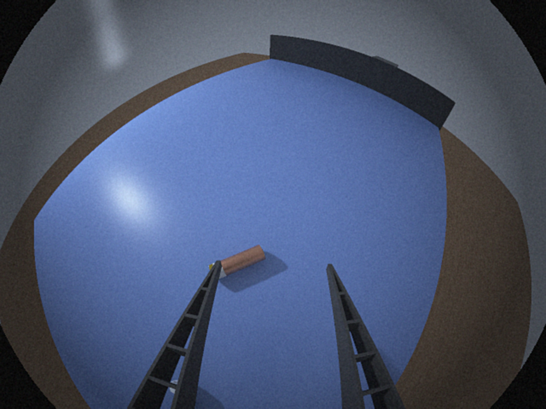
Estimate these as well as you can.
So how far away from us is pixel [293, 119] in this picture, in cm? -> Relative to the camera, pixel [293, 119] sits at a depth of 41.6 centimeters.
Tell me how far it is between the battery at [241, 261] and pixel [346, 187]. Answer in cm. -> Going straight from the battery at [241, 261] to pixel [346, 187] covers 21.4 centimeters.
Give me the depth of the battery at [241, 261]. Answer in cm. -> From where the picture was taken, the battery at [241, 261] is about 21.3 centimeters away.
